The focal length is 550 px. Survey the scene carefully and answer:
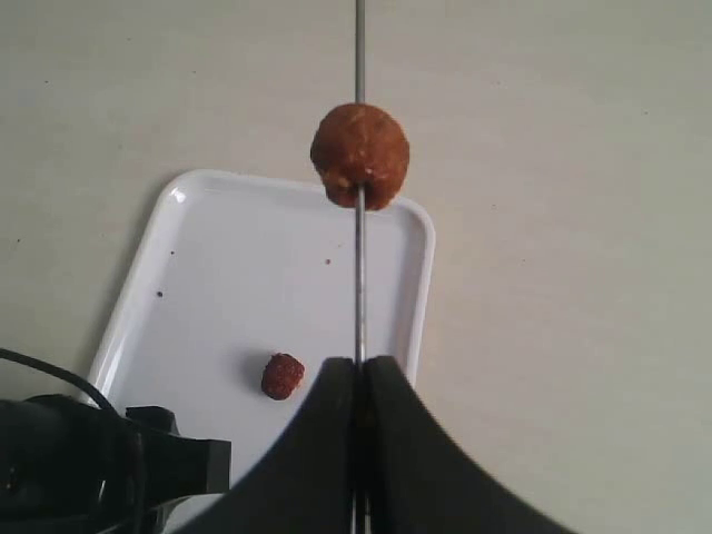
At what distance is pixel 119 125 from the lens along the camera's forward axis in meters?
0.426

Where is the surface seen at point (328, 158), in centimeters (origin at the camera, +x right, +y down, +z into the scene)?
(-0.5, -1.7, 11.0)

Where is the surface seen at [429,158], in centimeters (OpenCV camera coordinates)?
(5.4, -6.2, 39.5)

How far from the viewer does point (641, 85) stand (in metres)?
0.410

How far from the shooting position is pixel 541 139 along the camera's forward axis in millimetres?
396

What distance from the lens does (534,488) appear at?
11.85 inches

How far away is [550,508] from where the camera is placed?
0.297 m

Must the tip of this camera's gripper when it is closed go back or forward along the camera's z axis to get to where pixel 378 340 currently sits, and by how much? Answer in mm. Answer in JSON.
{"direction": "forward", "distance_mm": 219}

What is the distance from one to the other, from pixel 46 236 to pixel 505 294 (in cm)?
31.6

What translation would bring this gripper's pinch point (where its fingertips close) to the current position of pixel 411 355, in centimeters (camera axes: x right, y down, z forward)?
(3.2, 3.2, 20.9)

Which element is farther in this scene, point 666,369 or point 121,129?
point 121,129

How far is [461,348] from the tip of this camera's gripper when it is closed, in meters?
0.226

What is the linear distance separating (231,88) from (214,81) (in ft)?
0.055

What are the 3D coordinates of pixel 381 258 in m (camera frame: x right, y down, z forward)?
(0.017, 0.009, 0.363)

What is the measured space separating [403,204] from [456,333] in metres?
0.093

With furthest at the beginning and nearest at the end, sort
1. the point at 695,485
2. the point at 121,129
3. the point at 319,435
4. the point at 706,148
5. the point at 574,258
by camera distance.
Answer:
the point at 121,129, the point at 706,148, the point at 574,258, the point at 695,485, the point at 319,435

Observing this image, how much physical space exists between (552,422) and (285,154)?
0.252 metres

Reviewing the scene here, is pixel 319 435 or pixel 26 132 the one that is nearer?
pixel 319 435

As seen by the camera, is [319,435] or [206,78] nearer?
[319,435]

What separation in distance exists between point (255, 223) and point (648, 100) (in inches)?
11.73

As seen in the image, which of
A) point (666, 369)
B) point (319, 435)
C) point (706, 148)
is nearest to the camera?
point (319, 435)

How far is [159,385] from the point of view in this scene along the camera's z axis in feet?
1.103

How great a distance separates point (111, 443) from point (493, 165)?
29.3 cm

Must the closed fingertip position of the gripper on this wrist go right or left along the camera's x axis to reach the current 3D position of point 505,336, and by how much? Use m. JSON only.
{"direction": "right", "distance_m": 0.091}

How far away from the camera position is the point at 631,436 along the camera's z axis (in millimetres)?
309

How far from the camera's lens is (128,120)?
1.400 feet

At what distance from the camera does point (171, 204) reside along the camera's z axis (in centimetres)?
38.8
